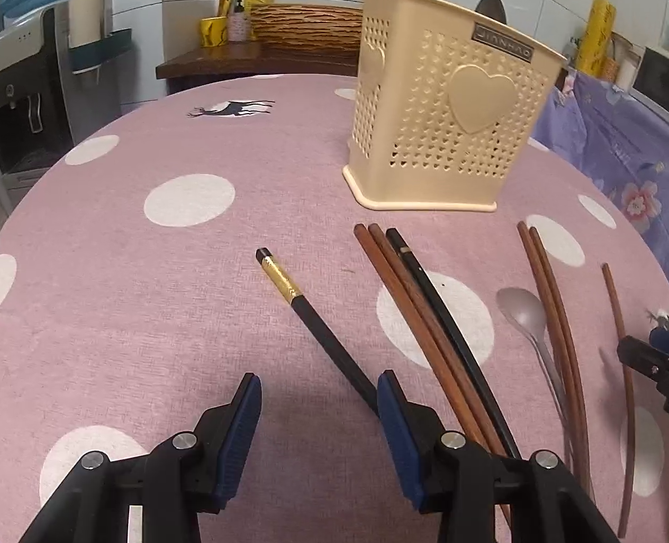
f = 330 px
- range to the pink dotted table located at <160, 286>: 6.4 in.
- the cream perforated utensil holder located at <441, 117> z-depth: 7.3 in.
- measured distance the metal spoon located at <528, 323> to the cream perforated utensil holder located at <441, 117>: 5.6 in.
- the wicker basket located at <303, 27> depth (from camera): 23.6 in.
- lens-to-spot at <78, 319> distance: 5.5 in.
